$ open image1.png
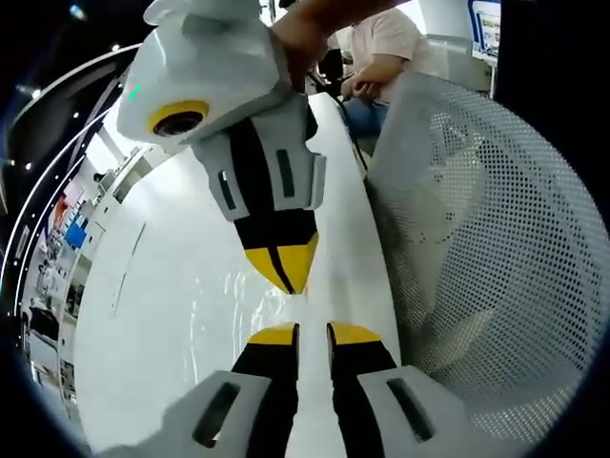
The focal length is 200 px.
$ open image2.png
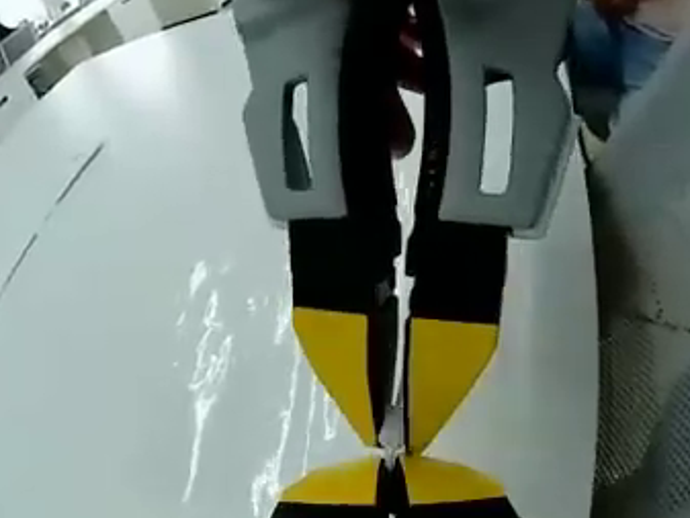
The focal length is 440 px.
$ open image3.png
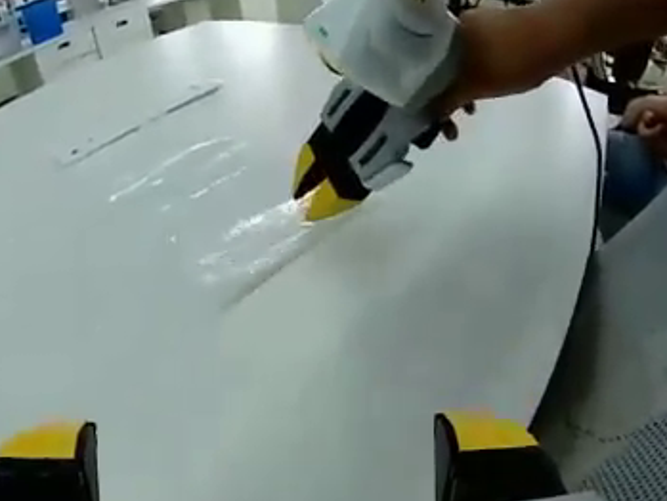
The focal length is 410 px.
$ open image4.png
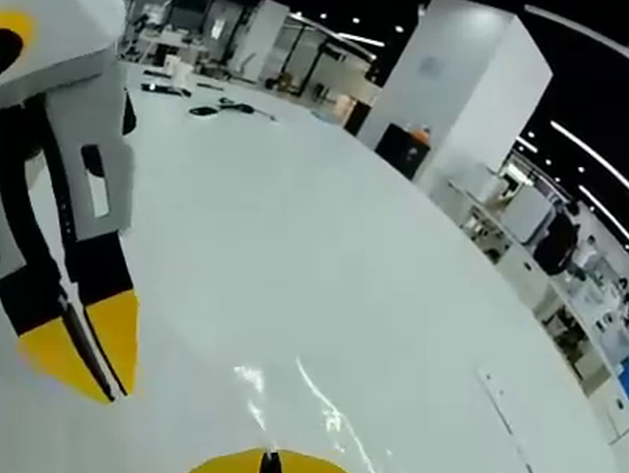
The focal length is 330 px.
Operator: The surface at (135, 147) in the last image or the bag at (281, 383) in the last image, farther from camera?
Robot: surface at (135, 147) in the last image
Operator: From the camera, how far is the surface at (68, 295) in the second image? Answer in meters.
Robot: 0.353
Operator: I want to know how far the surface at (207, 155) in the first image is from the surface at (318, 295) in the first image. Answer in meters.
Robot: 0.164
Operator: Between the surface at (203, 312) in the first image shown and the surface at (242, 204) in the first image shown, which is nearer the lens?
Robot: surface at (242, 204) in the first image shown
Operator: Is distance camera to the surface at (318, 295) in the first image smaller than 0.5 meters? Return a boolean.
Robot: True
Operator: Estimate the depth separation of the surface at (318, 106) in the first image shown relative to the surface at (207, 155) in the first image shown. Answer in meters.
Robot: 0.402
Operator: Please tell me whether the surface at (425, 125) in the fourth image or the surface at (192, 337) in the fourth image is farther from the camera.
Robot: surface at (425, 125) in the fourth image
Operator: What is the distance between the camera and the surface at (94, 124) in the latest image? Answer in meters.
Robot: 0.093
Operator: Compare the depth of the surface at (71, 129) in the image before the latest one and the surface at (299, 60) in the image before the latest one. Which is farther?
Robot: surface at (299, 60) in the image before the latest one
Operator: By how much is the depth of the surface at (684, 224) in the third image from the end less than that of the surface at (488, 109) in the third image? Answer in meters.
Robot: 0.360
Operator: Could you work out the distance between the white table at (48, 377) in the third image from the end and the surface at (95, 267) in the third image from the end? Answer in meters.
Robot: 0.115
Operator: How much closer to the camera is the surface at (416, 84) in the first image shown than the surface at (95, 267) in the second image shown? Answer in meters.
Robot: 0.216
